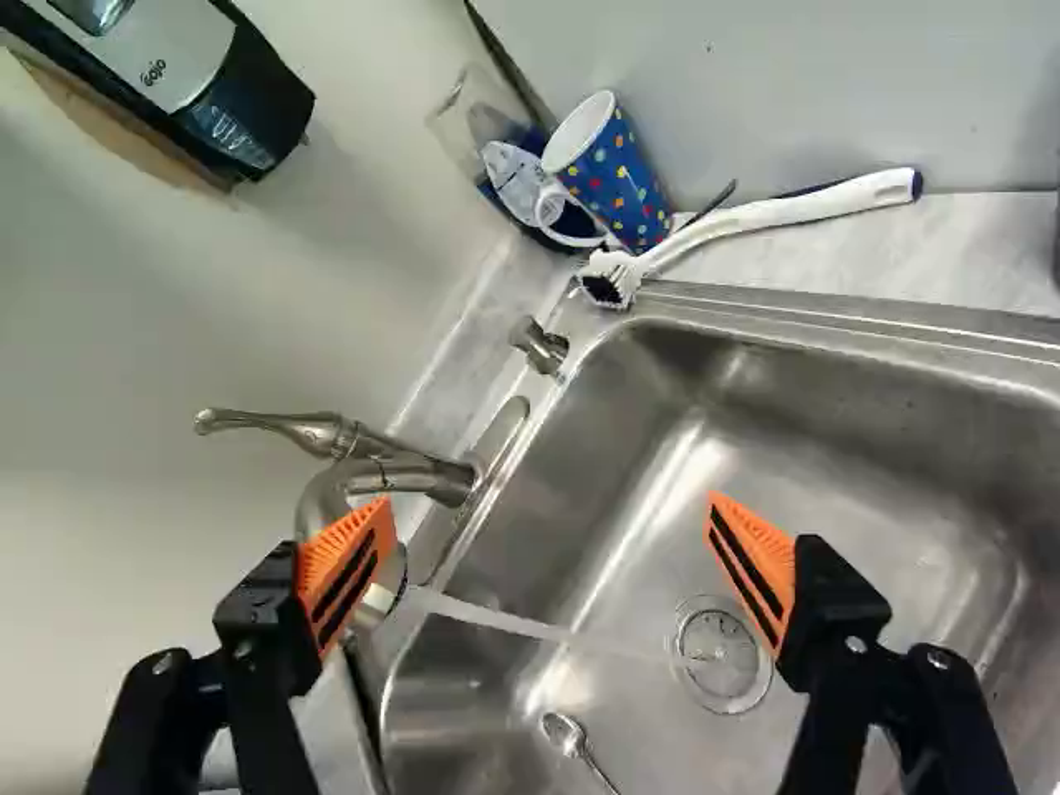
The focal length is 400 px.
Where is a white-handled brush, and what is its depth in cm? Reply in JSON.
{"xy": [613, 274], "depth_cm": 40.1}
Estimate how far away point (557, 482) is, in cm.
47.9
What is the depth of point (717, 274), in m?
0.37
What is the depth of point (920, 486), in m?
0.35
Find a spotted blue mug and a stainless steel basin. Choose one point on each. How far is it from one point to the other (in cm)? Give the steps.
Spotted blue mug: pixel (598, 164), depth ≈ 35.8 cm
Stainless steel basin: pixel (888, 429), depth ≈ 31.7 cm
Difference across the image ≈ 33.2 cm
Depth difference = 35.8 - 31.7 = 4.1 cm
Distance = √(difference across the image² + depth difference²) = √(33.2² + 4.1²) = 33.5 cm
